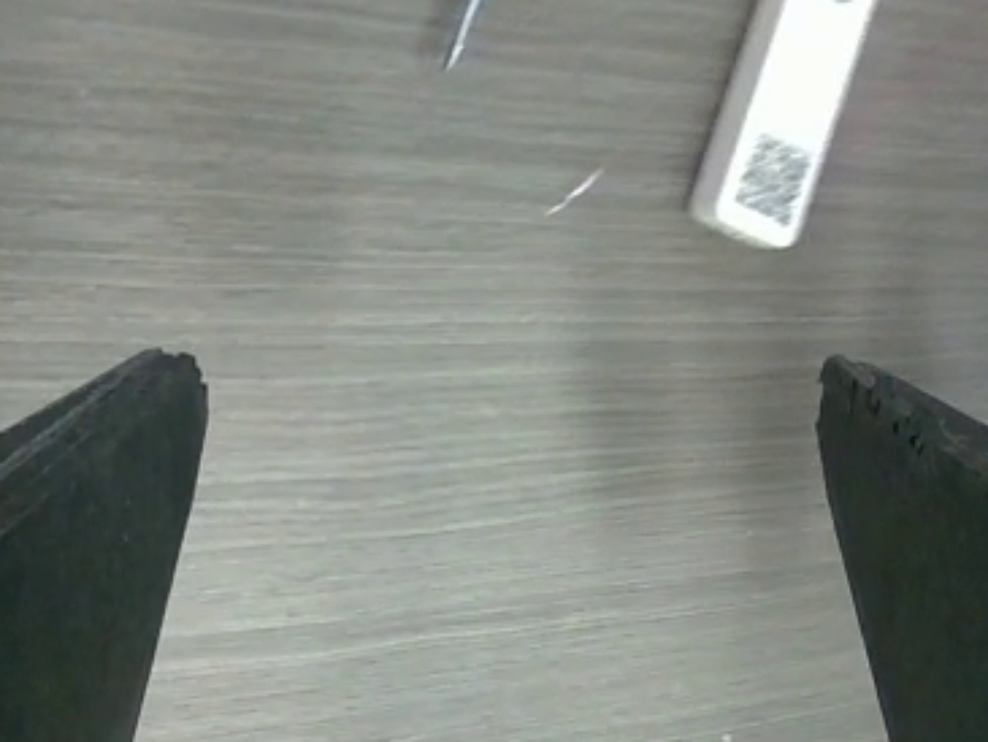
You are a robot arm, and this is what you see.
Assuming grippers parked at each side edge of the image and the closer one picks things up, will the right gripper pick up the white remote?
Yes.

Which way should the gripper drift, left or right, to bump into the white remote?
Right.

